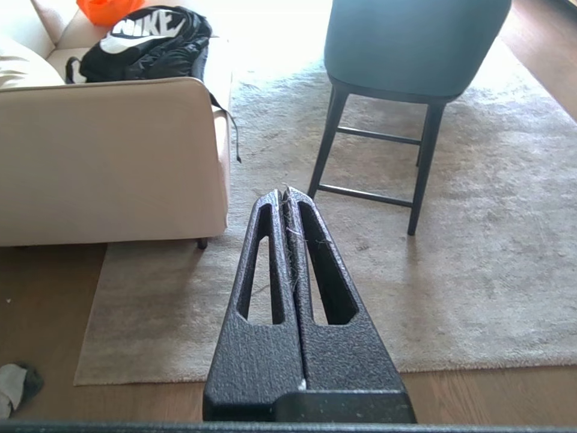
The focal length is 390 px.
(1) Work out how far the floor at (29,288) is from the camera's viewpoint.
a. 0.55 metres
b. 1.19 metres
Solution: b
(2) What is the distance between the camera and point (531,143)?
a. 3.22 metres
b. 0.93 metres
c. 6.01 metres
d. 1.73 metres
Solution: d
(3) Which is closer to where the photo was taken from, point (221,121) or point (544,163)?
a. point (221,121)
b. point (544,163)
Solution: a
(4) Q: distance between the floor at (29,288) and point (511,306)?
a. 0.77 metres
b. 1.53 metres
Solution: b
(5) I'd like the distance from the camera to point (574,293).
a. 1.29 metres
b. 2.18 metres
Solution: a
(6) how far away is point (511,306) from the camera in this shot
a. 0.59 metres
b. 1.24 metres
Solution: b
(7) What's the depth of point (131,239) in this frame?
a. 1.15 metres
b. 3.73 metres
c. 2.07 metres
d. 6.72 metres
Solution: a
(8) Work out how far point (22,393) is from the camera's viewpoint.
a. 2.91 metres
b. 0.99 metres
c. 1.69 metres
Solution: b
